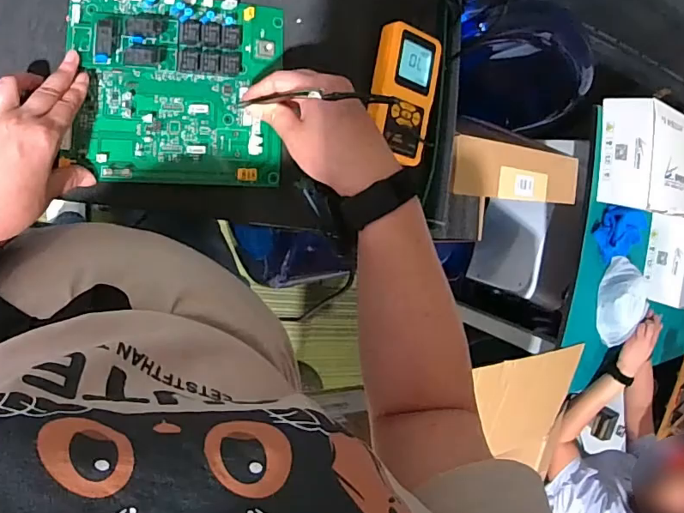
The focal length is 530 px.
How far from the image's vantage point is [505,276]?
1.28 m

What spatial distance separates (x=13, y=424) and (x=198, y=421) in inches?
3.17

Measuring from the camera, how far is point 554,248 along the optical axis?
127.5cm

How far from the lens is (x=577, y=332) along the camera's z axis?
1012mm

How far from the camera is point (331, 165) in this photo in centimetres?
37.6

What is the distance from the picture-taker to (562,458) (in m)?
1.07

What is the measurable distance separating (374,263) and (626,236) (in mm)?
795

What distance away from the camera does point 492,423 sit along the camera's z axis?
2.497ft

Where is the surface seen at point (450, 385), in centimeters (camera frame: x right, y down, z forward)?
(9.0, 10.2, 40.9)

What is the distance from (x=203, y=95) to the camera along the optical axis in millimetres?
444

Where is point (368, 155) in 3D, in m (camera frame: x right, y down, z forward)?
(0.020, -0.071, 0.373)

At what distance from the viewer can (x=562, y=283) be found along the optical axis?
1344 mm

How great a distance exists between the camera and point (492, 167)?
0.75 metres

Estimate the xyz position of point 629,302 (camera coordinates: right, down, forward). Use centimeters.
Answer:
(59.9, 10.6, 96.4)

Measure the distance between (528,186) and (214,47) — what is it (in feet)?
1.89
